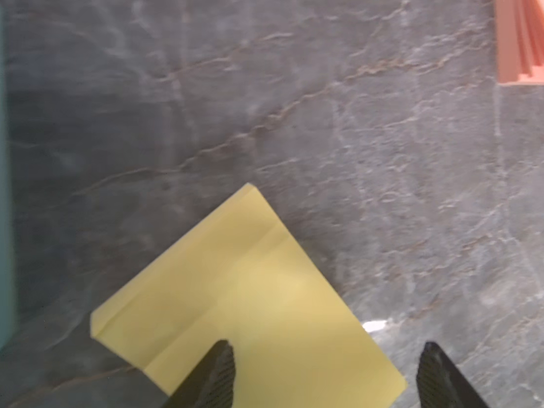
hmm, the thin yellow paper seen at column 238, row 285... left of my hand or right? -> The thin yellow paper seen at column 238, row 285? left.
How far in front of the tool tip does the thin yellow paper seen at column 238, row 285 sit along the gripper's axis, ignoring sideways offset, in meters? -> 0.01 meters.
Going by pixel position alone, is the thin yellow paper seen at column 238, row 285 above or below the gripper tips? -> In the photo, the thin yellow paper seen at column 238, row 285 is above the gripper tips.
